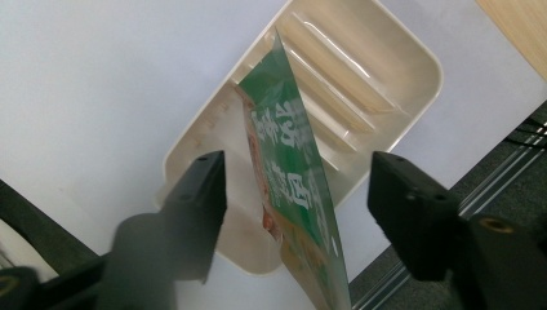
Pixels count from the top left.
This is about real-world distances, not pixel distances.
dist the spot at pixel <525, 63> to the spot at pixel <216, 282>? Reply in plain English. The distance is about 42.9 centimeters.
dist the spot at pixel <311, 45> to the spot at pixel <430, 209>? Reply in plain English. The distance is about 22.6 centimeters.
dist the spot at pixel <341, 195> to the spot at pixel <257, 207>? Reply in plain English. The distance is about 11.5 centimeters.
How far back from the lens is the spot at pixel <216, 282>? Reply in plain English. Its depth is about 34.4 centimeters.
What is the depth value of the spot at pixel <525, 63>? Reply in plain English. The spot at pixel <525, 63> sits about 30.0 centimeters away.
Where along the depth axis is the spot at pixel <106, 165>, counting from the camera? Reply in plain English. About 31.6 centimeters from the camera.
